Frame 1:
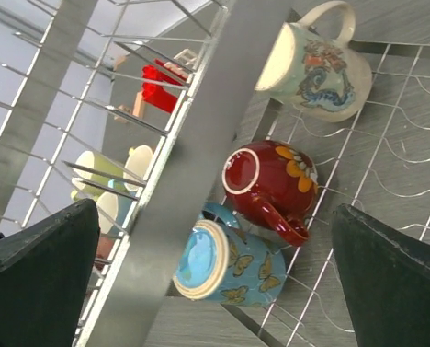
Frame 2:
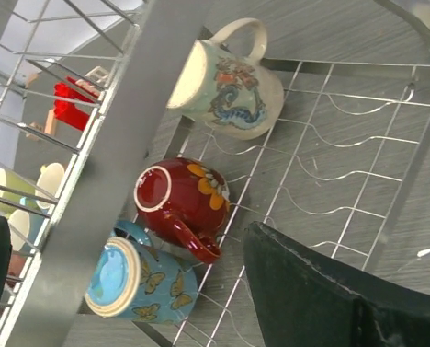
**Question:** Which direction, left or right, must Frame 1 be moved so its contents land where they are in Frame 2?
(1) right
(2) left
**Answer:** 2

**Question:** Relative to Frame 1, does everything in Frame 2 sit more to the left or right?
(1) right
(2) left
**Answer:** 2

